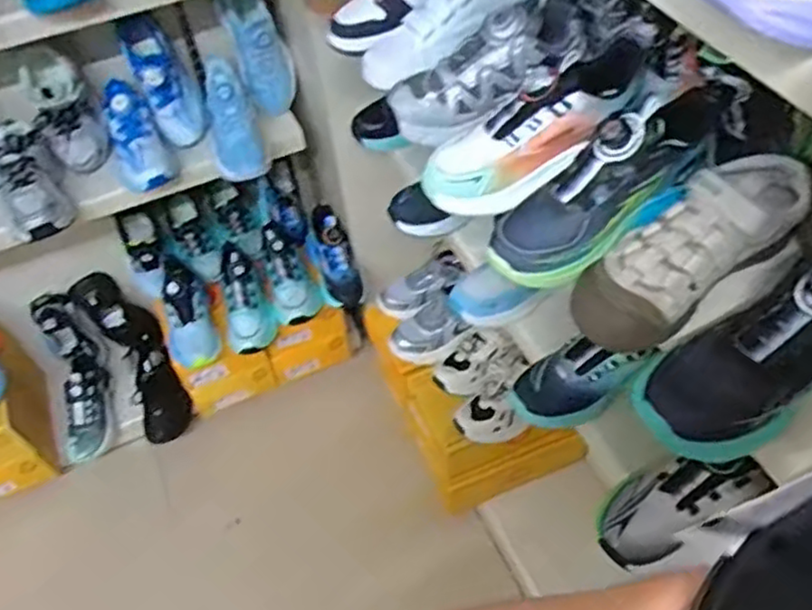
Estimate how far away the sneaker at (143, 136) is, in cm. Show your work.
Edge pixels: (109, 79), (158, 188)
Physical size across the view ≈ 21.3 cm
Size in pixels = sqrt((158 - 109)^2 + (188 - 79)^2) = 120 px
Focal length ≈ 680 px
Distance from the camera = focal length * physical size / size in pixels = 680 * 21.3 / 120 = 120.7 cm
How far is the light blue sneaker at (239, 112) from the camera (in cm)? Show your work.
Edge pixels: (214, 56), (247, 180)
Physical size across the view ≈ 23.7 cm
Size in pixels = sqrt((247 - 214)^2 + (180 - 56)^2) = 128 px
Distance from the camera = focal length * physical size / size in pixels = 680 * 23.7 / 128 = 125.9 cm
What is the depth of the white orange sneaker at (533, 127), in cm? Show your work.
Edge pixels: (428, 199), (647, 55)
Physical size across the view ≈ 26.7 cm
Size in pixels = sqrt((647 - 428)^2 + (199 - 55)^2) = 262 px
Distance from the camera = focal length * physical size / size in pixels = 680 * 26.7 / 262 = 69.3 cm
